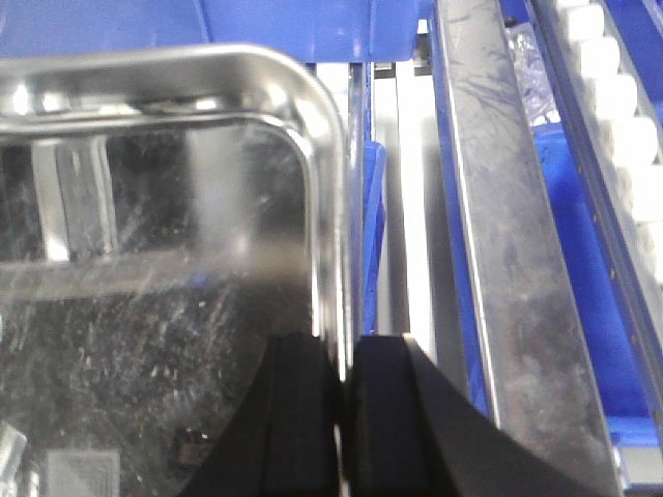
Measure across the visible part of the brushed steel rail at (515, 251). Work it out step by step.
Real span ≈ 4.1 cm
Opposite edges: (468, 262), (559, 241)
Apparent span = √((559 − 468)² + (262 − 241)²) = 93 px
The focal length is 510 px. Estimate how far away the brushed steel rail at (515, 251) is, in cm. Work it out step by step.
Depth = focal length × real span ÷ apparent span = 510 × 4.1 ÷ 93 = 22.5 cm
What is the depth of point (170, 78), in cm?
20.1
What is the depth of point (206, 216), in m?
0.21
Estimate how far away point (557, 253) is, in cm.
22.3
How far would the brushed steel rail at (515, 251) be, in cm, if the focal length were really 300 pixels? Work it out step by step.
Depth = focal length × real span ÷ apparent span = 300 × 4.1 ÷ 93 = 13.2 cm
